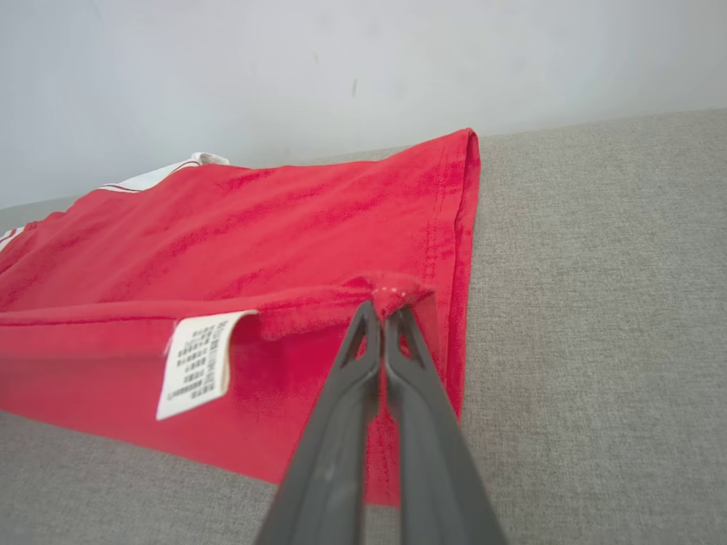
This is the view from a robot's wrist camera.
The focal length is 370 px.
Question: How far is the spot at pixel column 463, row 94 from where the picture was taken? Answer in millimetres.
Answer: approx. 404 millimetres

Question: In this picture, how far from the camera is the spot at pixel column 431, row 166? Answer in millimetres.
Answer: approx. 250 millimetres

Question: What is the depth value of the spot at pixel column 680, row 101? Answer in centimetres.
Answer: approx. 36 centimetres

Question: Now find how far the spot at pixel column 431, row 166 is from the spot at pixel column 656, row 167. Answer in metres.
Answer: approx. 0.14 metres

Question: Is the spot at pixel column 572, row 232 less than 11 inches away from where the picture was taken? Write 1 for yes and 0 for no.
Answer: 1

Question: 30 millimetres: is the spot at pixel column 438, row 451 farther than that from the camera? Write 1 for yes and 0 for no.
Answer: 1

